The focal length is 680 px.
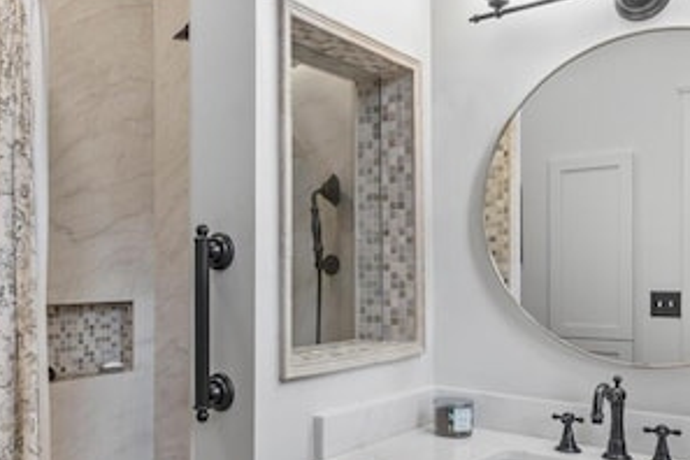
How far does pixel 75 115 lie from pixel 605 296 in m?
1.88

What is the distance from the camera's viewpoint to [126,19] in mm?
2707

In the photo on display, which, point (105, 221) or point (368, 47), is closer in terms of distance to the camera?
point (368, 47)

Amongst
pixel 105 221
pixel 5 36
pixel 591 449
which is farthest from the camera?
pixel 105 221

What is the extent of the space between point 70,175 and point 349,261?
1192 millimetres

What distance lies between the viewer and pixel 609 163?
181cm

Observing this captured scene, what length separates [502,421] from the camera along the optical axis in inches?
74.7

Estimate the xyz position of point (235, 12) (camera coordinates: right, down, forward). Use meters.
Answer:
(-0.25, -0.48, 1.54)

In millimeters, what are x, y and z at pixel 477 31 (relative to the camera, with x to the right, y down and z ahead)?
(370, -559, 2027)

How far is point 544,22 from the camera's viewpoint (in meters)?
1.91

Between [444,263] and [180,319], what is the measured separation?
3.63 ft

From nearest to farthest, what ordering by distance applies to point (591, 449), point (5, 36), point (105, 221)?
point (591, 449) → point (5, 36) → point (105, 221)

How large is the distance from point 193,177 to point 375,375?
2.30 feet

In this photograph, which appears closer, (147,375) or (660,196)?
(660,196)

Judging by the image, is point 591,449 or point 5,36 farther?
point 5,36

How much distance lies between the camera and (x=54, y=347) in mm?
2395

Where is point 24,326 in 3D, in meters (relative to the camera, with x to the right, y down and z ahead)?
(-0.95, 0.29, 1.94)

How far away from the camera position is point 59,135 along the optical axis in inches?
95.2

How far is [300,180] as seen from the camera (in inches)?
66.9

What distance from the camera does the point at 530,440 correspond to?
71.6 inches

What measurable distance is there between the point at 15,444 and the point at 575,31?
1949 millimetres

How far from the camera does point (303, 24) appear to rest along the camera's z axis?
1630mm

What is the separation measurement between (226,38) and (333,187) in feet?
1.61
